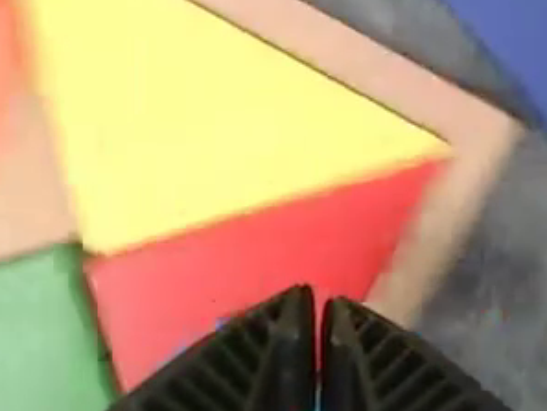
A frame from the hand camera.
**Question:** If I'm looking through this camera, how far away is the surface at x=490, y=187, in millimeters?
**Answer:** 165 mm

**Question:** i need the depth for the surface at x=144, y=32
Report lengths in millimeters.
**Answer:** 157 mm

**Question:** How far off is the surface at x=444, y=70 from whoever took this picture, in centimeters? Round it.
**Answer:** 16 cm

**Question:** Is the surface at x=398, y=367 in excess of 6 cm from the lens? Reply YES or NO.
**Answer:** YES

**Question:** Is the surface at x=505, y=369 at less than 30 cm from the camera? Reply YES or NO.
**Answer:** YES

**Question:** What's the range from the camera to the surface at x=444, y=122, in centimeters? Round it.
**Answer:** 16 cm

